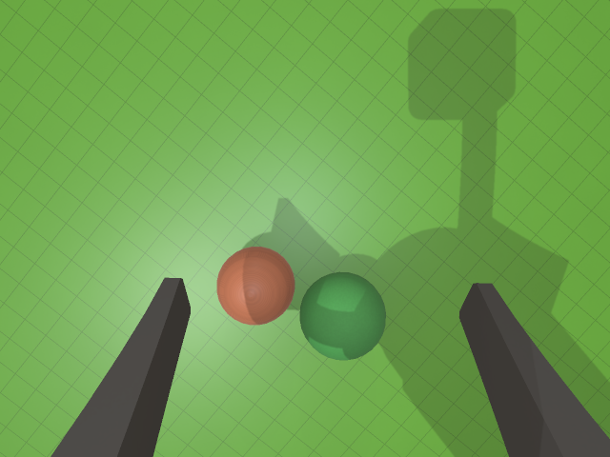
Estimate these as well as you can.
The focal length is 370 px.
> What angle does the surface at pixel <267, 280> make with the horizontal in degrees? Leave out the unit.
30
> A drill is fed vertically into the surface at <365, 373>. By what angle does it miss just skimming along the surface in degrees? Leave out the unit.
90
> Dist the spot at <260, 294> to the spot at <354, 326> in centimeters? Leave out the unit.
4.1
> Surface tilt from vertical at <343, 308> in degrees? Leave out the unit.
66
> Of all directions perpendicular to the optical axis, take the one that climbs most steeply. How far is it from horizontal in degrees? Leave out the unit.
4
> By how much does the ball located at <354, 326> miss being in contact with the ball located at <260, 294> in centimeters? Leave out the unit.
0.5
